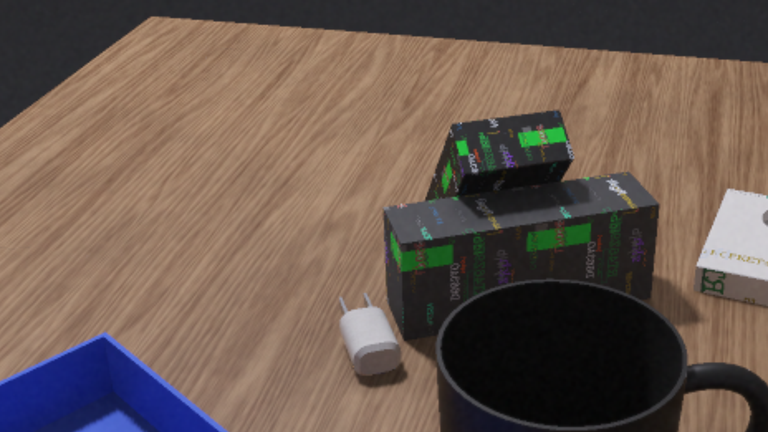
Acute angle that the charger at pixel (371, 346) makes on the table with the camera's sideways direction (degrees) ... 76°
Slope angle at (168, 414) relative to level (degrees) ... 90°
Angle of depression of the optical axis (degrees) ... 30°
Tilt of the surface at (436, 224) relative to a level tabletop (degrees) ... 0°
